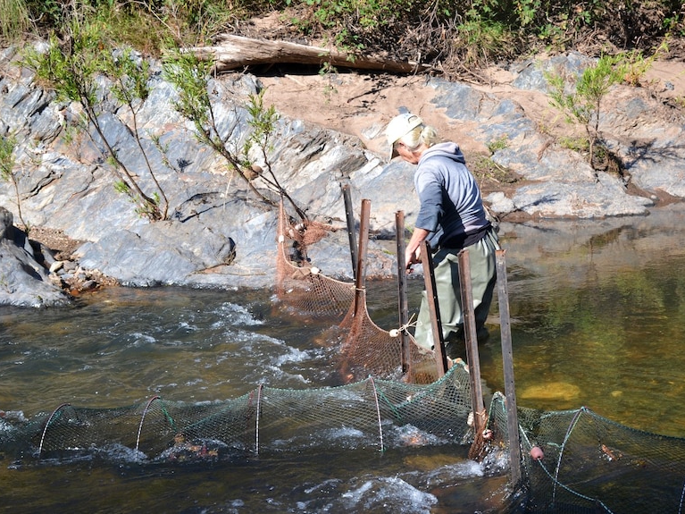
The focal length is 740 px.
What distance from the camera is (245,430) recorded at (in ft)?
15.3

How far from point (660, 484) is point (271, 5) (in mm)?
13632

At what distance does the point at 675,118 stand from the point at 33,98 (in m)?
11.4

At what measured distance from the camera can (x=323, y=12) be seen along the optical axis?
1438 centimetres

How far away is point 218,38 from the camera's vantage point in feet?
45.4

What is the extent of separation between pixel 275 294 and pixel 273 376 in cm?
242

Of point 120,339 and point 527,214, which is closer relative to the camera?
point 120,339

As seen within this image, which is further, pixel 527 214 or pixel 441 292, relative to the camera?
pixel 527 214

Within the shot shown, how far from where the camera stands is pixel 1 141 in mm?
11563

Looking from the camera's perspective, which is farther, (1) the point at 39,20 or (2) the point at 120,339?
(1) the point at 39,20

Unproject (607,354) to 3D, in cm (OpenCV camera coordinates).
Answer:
(206, 76, 570)

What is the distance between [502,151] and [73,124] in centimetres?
714

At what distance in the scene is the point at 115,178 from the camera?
11706 mm

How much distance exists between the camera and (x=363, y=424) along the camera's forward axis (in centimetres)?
464

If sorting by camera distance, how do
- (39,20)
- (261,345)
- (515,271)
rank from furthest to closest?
1. (39,20)
2. (515,271)
3. (261,345)

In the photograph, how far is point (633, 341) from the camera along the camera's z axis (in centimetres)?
593

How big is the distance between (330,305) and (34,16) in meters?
10.7

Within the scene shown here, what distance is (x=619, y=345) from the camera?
19.2ft

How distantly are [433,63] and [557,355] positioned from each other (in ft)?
33.7

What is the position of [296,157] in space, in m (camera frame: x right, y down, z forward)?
(-0.77, -1.64, 12.16)

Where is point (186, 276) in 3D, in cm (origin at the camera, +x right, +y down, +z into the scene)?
(-190, 24, 892)

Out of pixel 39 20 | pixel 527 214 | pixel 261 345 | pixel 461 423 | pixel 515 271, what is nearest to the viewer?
pixel 461 423

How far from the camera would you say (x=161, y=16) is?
14.4m
